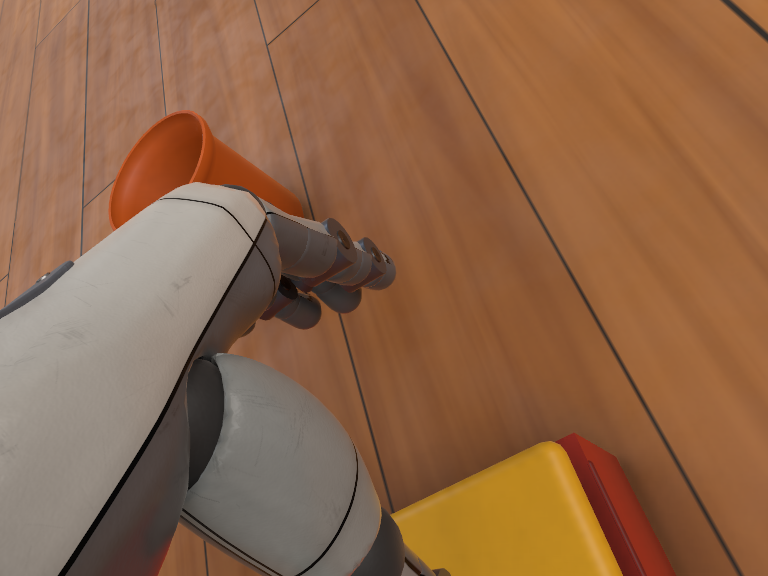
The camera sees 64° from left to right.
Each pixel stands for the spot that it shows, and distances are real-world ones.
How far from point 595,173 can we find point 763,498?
16.3cm

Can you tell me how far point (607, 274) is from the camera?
285 mm

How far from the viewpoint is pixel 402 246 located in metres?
0.363

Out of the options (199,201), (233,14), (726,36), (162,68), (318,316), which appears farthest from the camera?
(162,68)

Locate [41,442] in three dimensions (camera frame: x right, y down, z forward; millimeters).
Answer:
(-40, 18, 71)

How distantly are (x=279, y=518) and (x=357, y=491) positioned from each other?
0.016m

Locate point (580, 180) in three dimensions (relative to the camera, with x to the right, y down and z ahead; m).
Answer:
(0.100, -0.055, 0.312)

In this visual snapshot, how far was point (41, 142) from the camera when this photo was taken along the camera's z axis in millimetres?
762

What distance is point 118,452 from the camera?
76 mm

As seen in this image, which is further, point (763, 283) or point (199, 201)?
point (763, 283)

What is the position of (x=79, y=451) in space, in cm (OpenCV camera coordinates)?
(-3.6, 2.0, 7.3)

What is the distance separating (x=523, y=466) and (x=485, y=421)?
9.6 cm

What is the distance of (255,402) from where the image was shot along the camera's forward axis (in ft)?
0.319

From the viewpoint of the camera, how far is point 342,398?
346 millimetres

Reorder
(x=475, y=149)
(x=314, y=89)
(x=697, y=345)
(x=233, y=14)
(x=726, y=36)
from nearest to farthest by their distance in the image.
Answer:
(x=697, y=345) < (x=726, y=36) < (x=475, y=149) < (x=314, y=89) < (x=233, y=14)

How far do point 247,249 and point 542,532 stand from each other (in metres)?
0.128

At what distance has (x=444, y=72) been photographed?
398mm

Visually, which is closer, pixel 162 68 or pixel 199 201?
pixel 199 201

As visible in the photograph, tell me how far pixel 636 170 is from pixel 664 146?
0.017 meters

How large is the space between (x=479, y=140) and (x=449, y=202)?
4.2 centimetres

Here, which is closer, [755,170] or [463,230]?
[755,170]

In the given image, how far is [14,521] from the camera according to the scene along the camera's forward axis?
65 millimetres

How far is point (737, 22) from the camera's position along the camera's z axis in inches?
11.64
